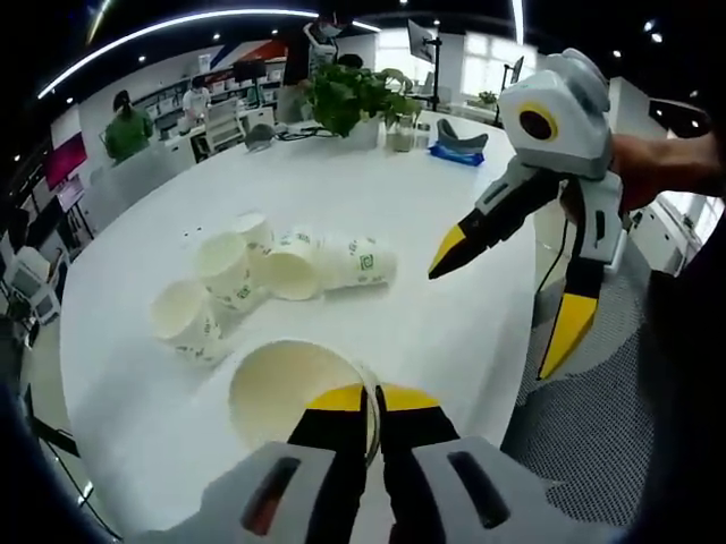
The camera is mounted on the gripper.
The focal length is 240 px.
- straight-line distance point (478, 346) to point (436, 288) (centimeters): 10
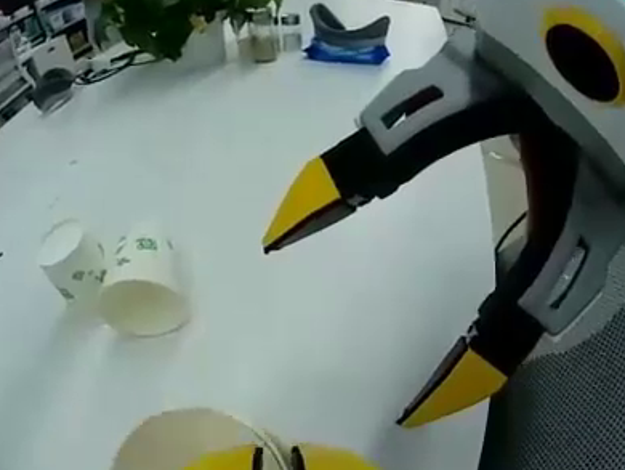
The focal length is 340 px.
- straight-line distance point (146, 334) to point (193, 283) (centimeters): 7
